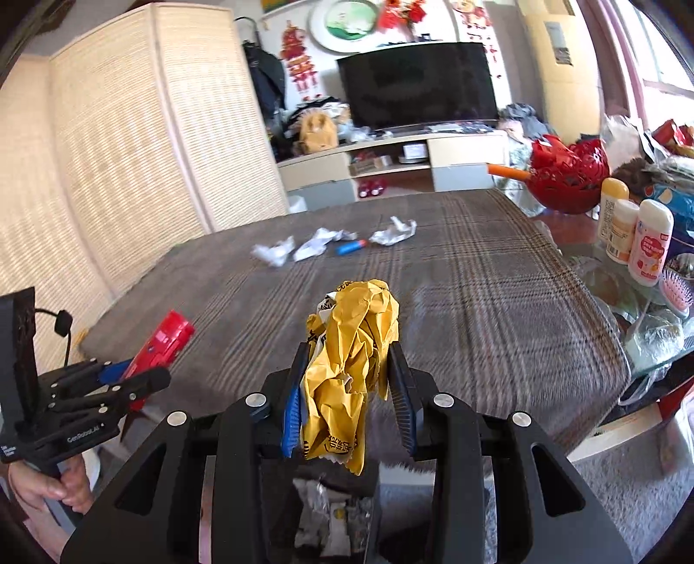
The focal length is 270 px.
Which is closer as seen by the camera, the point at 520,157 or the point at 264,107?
the point at 520,157

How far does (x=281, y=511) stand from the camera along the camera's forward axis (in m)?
0.130

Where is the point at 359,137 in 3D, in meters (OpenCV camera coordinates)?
(0.080, -0.916, 1.474)

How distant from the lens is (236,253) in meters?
0.546

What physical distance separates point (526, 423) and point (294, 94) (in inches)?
91.50

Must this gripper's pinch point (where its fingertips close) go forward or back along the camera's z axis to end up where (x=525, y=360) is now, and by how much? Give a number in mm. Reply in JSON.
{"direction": "forward", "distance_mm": 52}

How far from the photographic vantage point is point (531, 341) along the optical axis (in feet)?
0.633

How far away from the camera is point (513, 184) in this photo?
121.2cm

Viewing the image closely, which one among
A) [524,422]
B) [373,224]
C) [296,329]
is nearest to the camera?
[524,422]

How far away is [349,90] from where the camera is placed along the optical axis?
153.1 centimetres

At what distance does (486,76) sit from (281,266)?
195.7 cm

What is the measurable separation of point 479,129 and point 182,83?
1.483 metres

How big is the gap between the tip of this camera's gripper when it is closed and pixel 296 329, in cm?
17.0

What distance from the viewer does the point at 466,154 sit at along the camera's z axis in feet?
4.209

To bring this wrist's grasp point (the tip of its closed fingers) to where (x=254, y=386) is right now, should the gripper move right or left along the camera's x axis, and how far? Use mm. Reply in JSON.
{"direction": "left", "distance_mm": 88}

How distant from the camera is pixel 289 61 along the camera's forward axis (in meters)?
1.547

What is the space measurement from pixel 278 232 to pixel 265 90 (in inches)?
66.71

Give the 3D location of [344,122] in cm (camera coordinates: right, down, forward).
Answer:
(-1.3, -112.7, 160.1)

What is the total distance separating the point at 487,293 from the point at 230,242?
1.919 ft

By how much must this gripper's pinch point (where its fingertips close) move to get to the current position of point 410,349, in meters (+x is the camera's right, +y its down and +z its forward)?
(0.056, 0.020, 0.100)

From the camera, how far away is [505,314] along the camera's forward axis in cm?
22.8

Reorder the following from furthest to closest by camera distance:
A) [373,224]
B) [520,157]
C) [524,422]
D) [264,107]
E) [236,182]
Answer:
[264,107] → [520,157] → [236,182] → [373,224] → [524,422]

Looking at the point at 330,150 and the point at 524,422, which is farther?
the point at 330,150

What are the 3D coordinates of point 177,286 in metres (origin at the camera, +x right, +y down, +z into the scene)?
(-0.358, 0.001, 0.488)

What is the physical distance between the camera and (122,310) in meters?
0.477

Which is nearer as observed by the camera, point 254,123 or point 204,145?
point 204,145

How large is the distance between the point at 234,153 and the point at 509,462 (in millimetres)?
1208
